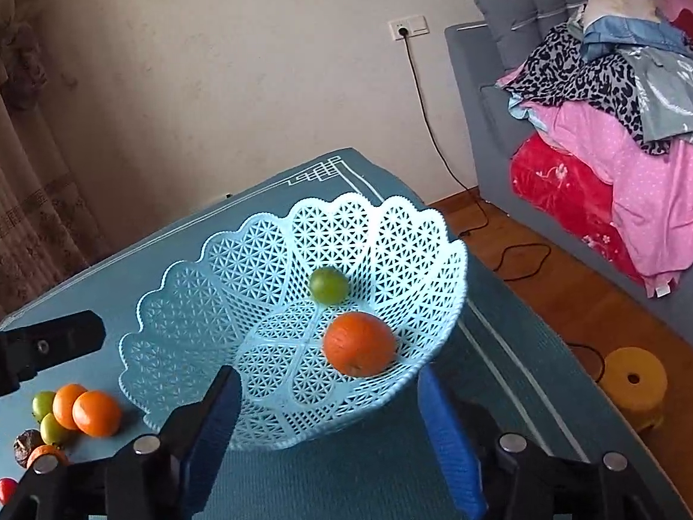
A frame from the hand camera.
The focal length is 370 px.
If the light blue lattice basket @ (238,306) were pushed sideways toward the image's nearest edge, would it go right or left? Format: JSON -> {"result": "left"}
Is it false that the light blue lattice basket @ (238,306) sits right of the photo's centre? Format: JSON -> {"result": "yes"}
